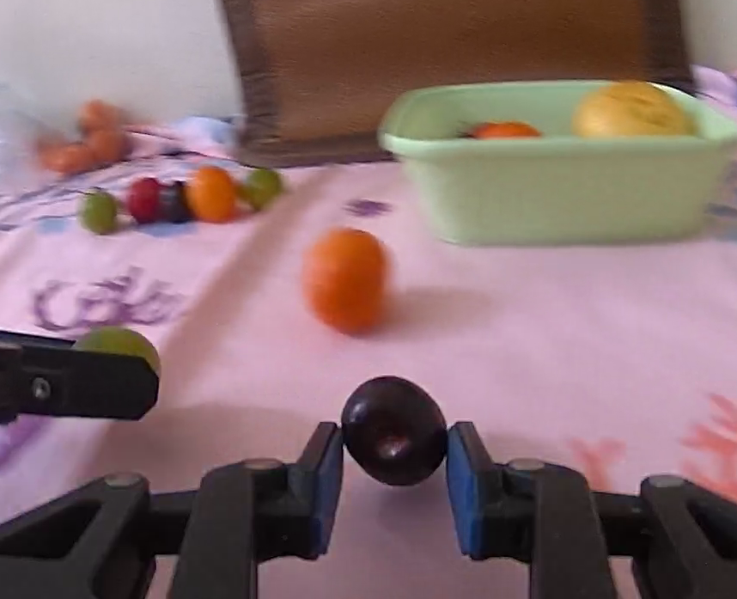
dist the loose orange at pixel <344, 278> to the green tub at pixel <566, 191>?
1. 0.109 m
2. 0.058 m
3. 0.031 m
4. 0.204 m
1
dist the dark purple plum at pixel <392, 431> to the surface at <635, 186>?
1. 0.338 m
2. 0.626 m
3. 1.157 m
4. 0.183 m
4
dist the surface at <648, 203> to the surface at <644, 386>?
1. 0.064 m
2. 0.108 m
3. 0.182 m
2
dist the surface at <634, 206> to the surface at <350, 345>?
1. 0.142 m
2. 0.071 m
1
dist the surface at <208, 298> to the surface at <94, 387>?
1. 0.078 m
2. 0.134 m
2
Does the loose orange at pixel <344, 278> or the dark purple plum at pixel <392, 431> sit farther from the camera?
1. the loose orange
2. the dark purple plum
1
